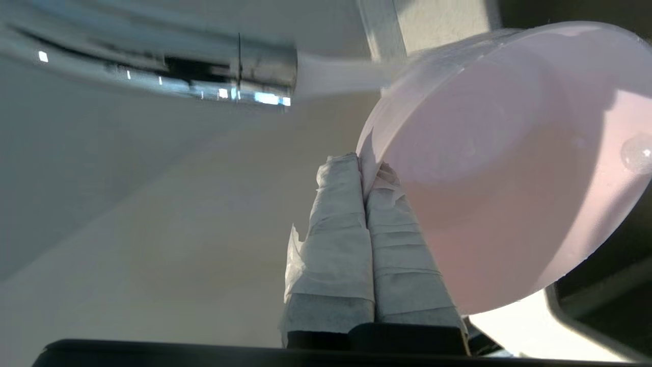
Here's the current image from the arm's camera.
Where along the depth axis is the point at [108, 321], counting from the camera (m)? 0.410
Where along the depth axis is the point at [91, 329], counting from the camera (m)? 0.408
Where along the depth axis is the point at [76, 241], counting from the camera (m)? 0.387
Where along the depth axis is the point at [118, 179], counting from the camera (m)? 0.386
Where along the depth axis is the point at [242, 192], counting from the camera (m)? 0.423
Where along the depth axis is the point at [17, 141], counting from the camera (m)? 0.358
